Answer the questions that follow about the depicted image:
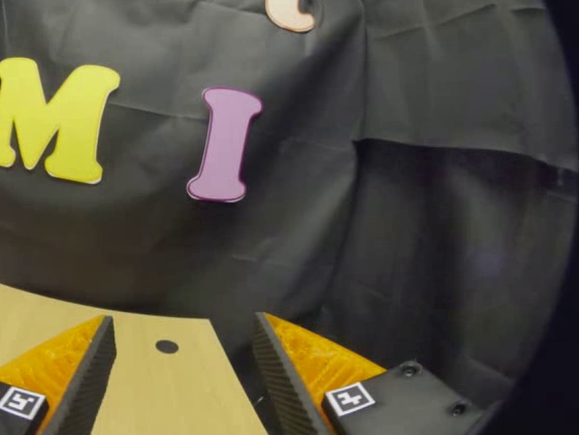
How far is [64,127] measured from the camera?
60.6cm

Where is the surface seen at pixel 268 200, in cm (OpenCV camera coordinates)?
(-5.7, -5.2, 91.6)

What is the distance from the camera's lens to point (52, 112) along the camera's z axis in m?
0.585

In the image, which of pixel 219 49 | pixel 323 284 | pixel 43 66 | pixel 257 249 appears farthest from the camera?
pixel 323 284

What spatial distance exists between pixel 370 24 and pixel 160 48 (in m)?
0.785

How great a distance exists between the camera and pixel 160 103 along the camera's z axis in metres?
0.707

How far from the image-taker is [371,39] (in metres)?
1.001

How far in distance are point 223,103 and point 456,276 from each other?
0.810m

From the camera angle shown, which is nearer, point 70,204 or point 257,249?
point 70,204

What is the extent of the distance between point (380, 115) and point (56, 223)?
1001 mm

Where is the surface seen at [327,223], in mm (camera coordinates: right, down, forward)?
(121, 24, 1023)

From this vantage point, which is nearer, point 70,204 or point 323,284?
point 70,204

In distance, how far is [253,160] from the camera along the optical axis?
85.5cm

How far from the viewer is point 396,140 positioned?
3.081 feet

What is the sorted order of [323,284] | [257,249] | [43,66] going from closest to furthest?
[43,66] < [257,249] < [323,284]

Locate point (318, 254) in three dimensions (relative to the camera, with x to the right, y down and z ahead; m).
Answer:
(0.095, 0.133, 1.031)

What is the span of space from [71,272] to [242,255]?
1.534ft

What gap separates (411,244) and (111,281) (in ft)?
2.718

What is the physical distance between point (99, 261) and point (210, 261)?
29.5cm

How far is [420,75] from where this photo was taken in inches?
34.50

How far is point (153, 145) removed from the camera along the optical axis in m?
0.712

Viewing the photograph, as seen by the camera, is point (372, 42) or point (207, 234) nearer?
point (207, 234)

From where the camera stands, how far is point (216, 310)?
0.901 metres
